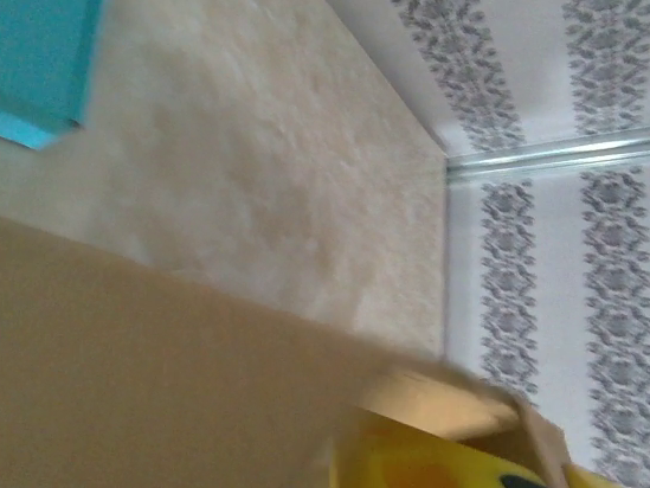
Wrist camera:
Which way, and how far, should the hand shift sideways to be centered on the teal box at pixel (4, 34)?
Answer:
The sideways correction needed to align the end effector with the teal box is 9.2 cm to the left.
What's the forward offset of the teal box from the fingertips along the tool axis?
Answer:
Only counting the approach direction, the teal box is forward of the fingertip plane by 9.3 cm.
